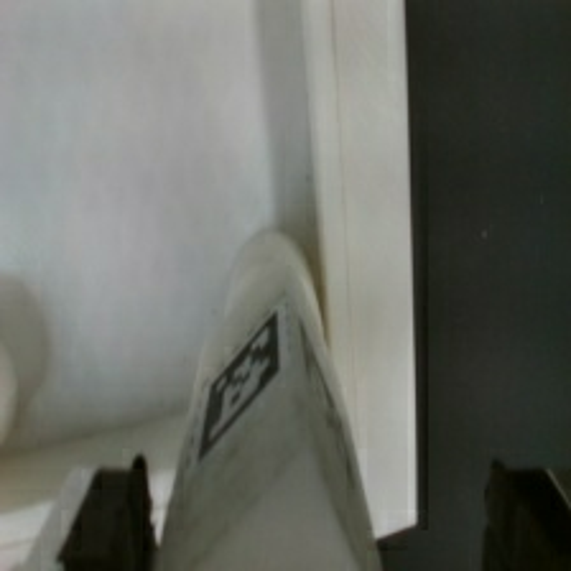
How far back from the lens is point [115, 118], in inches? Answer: About 5.5 inches.
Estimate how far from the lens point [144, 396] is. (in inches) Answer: About 6.1 inches.
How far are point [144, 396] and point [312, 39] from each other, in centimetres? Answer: About 9.8 centimetres.
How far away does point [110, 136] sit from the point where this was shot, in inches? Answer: About 5.5 inches.
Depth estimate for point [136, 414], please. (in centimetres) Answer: About 15.7 centimetres.
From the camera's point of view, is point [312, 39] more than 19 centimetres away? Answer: No.
